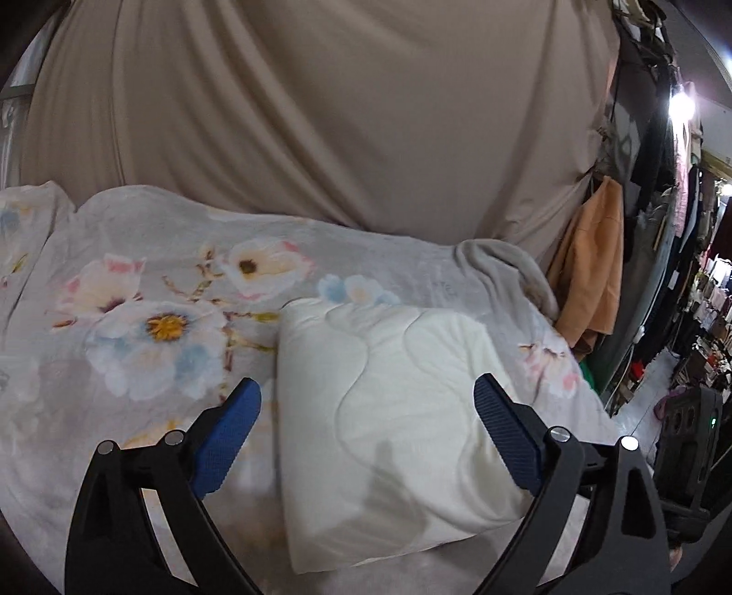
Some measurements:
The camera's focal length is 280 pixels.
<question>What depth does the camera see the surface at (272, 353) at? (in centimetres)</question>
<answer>Close to 36.7 cm.</answer>
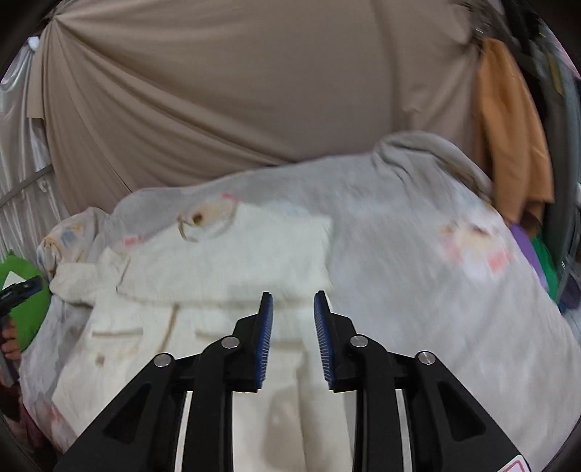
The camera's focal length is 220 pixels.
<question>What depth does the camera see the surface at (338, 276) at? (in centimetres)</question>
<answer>Close to 34.7 cm.</answer>
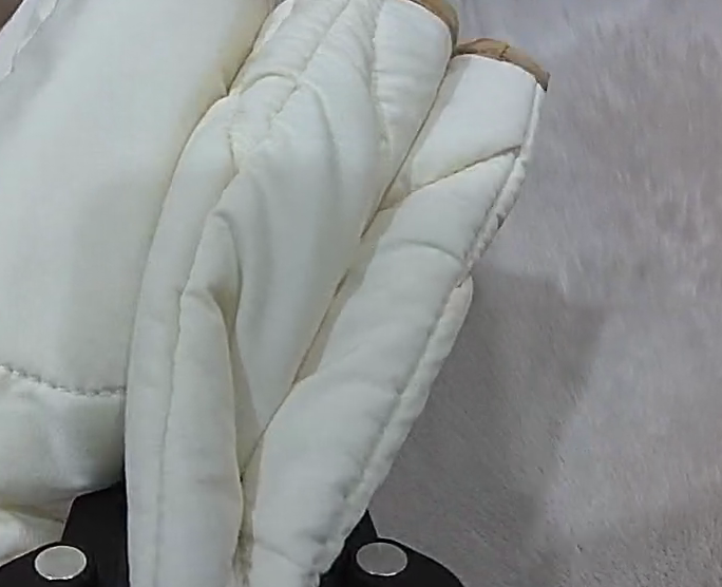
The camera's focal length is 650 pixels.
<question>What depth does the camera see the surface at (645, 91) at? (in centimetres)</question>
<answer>Close to 29.3 cm.</answer>
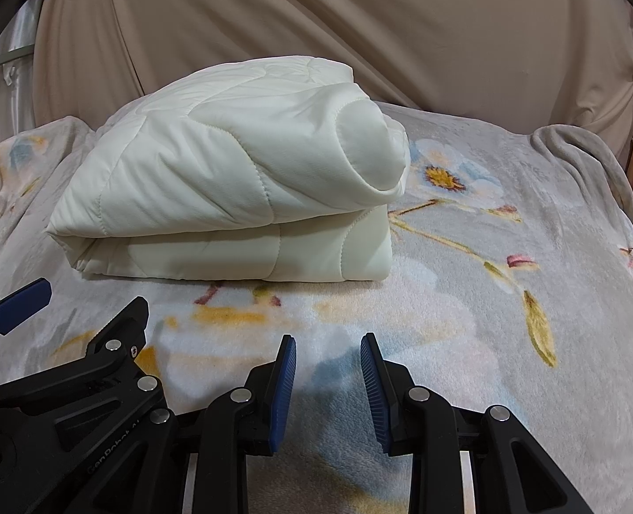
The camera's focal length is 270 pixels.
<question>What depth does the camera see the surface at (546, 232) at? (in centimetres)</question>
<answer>Close to 23.3 cm.</answer>
